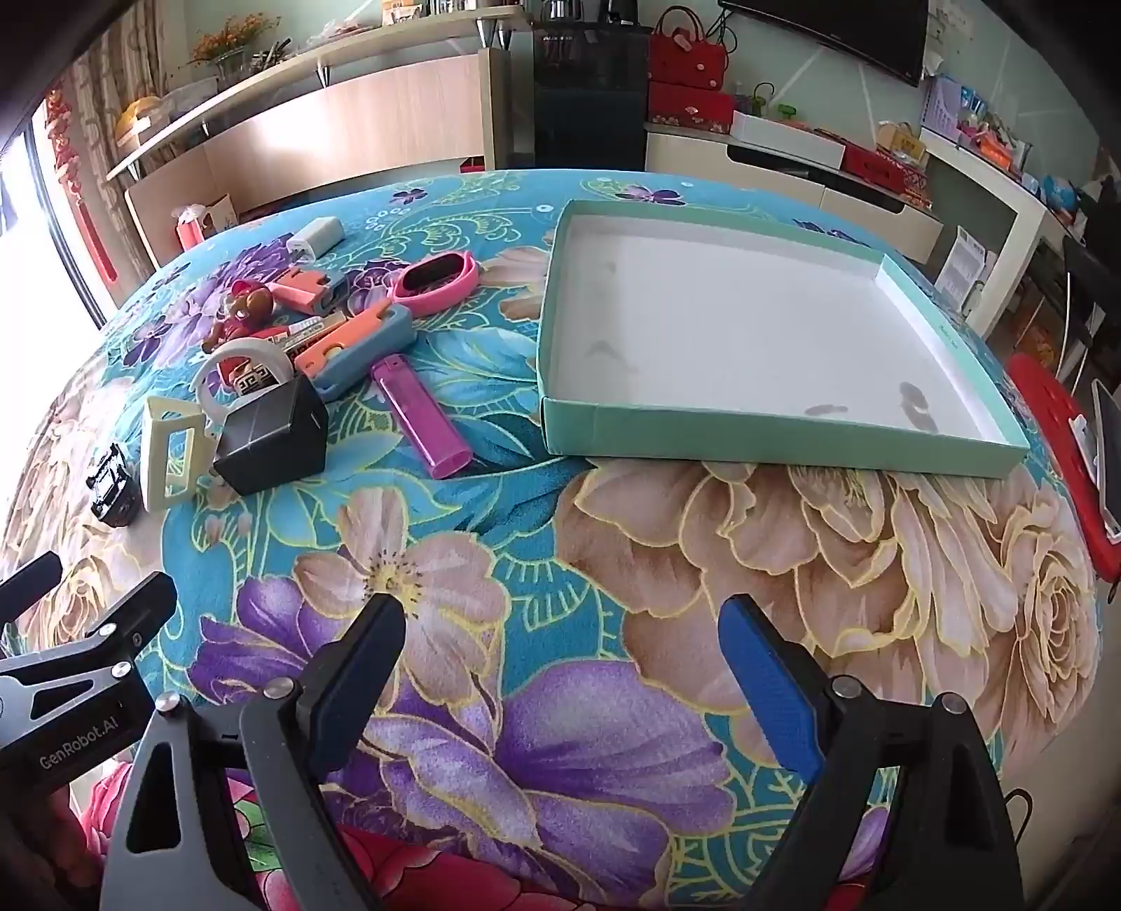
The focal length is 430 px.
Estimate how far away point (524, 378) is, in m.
0.203
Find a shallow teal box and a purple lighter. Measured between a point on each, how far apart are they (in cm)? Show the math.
Shallow teal box: pixel (771, 428), depth: about 15.0 cm
Purple lighter: pixel (420, 414), depth: about 18.0 cm
Offset in the image plane: about 14.2 cm
Depth offset = 18.0 - 15.0 = 3.0 cm
Distance = sqrt(offset in the image plane^2 + depth offset^2) = sqrt(14.2^2 + 3.0^2) = 14.5 cm
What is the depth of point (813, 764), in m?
0.054
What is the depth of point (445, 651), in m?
0.131
